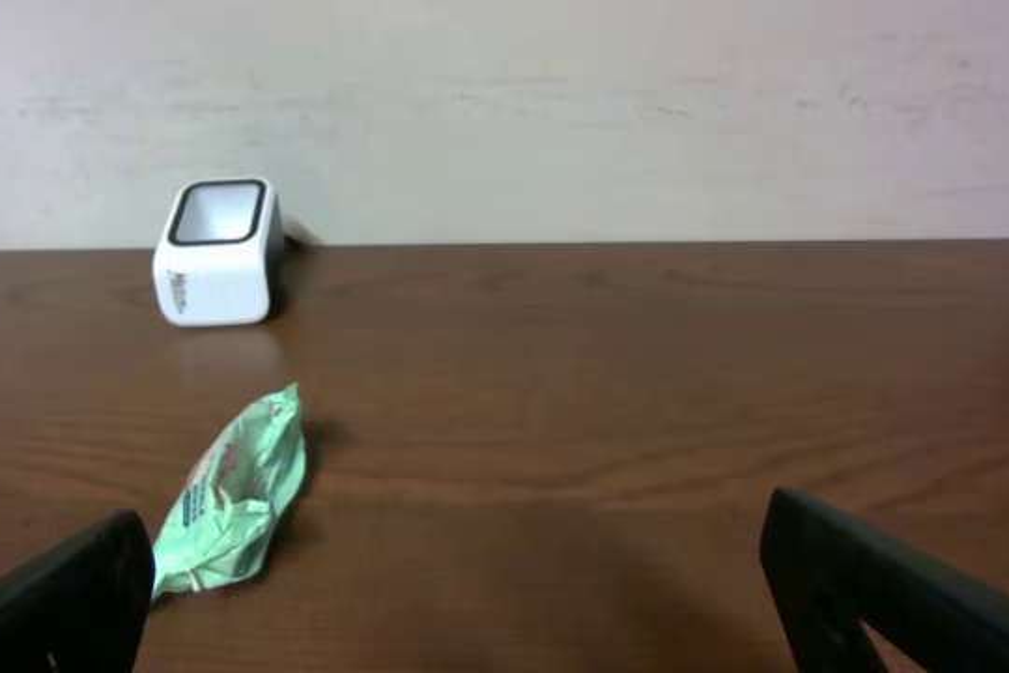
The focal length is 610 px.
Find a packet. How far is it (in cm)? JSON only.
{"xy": [247, 473], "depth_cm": 29.0}
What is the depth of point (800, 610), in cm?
8.7
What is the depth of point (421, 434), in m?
0.367
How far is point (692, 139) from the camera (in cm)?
53.9
